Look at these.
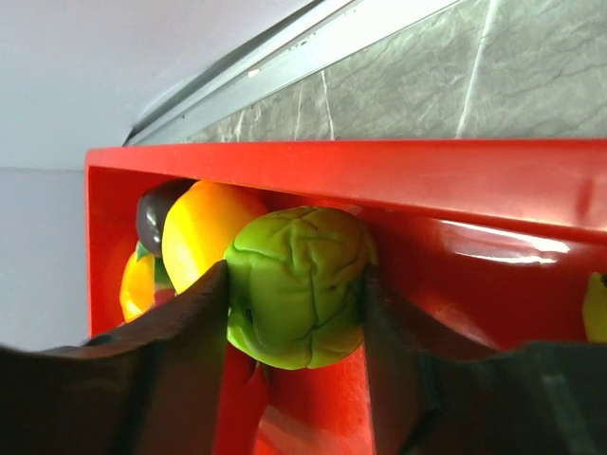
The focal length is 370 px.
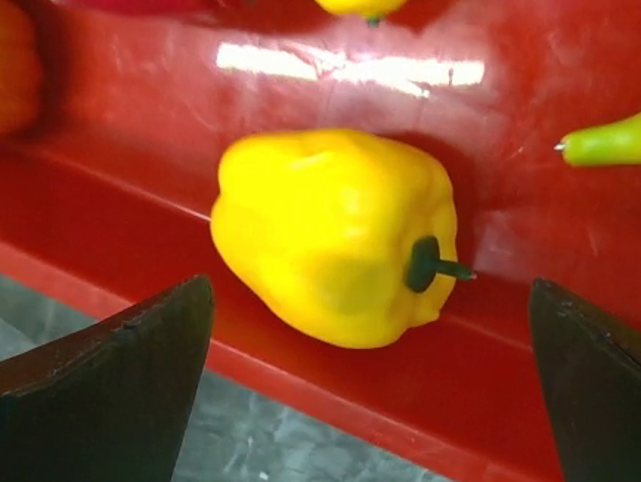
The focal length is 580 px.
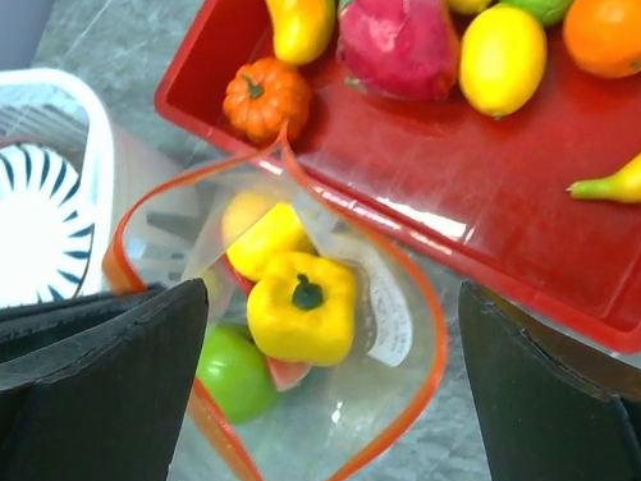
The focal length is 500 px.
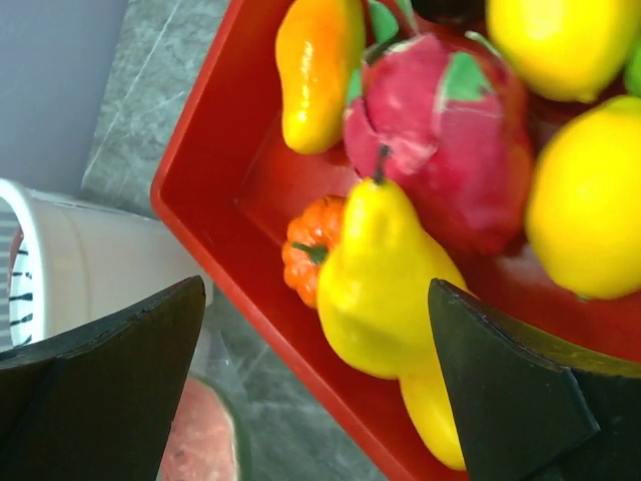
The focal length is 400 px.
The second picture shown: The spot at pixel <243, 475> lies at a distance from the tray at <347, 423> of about 150 millimetres.
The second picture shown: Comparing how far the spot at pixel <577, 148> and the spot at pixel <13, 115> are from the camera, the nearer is the spot at pixel <577, 148>.
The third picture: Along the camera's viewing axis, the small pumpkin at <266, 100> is 443 millimetres out.
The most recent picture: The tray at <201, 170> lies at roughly 318 millimetres from the camera.
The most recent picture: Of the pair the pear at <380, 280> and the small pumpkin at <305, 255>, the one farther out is the small pumpkin.
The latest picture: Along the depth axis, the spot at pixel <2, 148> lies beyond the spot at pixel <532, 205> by 298 millimetres.
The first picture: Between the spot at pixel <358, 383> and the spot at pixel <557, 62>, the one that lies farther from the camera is the spot at pixel <557, 62>.
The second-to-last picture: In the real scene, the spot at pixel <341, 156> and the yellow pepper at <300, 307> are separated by 191 millimetres, point to point.
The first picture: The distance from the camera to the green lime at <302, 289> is 120 millimetres.
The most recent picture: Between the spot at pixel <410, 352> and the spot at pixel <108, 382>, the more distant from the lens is the spot at pixel <410, 352>.
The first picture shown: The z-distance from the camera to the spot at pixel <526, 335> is 119 millimetres.
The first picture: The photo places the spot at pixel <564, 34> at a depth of 114 millimetres.
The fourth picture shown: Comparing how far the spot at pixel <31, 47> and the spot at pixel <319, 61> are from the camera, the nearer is the spot at pixel <319, 61>.
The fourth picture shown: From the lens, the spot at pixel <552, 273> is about 186 millimetres away.
